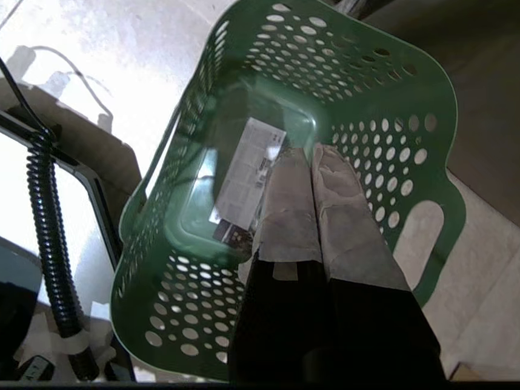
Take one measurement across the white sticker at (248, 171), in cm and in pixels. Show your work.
True size ≈ 17.3 cm
Endpoints: (229, 221), (267, 124)
Size in pixels = √((267 - 229)² + (221 - 124)²) = 104 px
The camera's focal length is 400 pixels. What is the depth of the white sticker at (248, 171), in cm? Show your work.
Depth = focal length · true size / size in pixels = 400 · 17.3 / 104 = 66.5 cm
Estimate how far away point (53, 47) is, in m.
0.573
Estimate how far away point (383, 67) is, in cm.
43.8
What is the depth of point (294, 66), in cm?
53.9
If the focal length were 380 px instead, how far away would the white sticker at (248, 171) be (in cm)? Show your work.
Depth = focal length · true size / size in pixels = 380 · 17.3 / 104 = 63.2 cm
